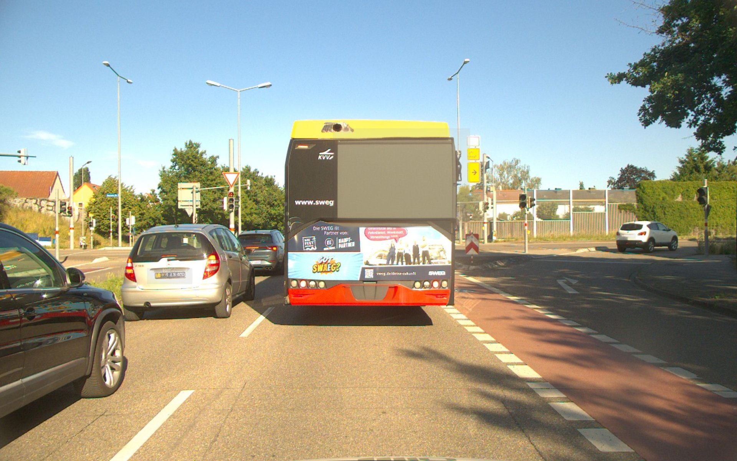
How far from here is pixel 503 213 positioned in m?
65.8

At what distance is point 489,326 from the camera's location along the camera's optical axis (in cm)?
973

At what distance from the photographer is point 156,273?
33.8 feet

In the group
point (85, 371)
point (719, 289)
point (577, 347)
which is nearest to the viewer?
point (85, 371)

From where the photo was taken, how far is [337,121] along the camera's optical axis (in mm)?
9144

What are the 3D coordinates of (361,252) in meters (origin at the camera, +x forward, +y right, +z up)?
(9.04, -0.20, -0.35)

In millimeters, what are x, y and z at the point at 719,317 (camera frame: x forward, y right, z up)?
(10978, 6101, -1538)

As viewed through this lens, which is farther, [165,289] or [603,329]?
[165,289]

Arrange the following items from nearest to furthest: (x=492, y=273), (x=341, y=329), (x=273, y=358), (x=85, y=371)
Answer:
(x=85, y=371), (x=273, y=358), (x=341, y=329), (x=492, y=273)

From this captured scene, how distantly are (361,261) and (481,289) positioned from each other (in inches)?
289

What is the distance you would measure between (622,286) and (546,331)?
836 cm

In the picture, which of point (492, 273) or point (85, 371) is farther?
point (492, 273)

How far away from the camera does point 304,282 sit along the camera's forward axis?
29.8 ft

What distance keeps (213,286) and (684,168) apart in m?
71.6

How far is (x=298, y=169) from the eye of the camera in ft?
29.6

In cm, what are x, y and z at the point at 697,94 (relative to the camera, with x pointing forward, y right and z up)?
(1350, 704, 275)

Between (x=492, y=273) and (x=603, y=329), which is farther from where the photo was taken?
(x=492, y=273)

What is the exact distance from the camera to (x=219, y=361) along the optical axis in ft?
23.4

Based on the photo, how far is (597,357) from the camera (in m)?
7.49

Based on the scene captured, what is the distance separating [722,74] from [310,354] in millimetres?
10177

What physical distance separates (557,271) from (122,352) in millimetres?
17975

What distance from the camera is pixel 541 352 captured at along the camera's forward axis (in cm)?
771

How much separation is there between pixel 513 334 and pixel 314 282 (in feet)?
9.81
